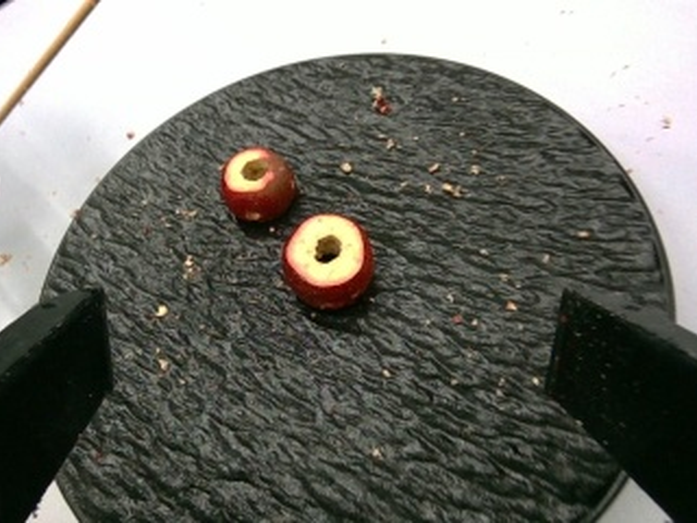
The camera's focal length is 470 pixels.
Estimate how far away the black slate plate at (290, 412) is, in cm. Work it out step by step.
True size: about 20.7 cm
Opposite edges: (46, 287), (669, 287)
Size in the image = 669 - 46 = 623 px
Distance from the camera = focal length * true size / size in the image = 470 * 20.7 / 623 = 15.6 cm
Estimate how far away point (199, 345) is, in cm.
17.0
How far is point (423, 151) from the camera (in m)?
0.185
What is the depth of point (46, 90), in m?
0.313
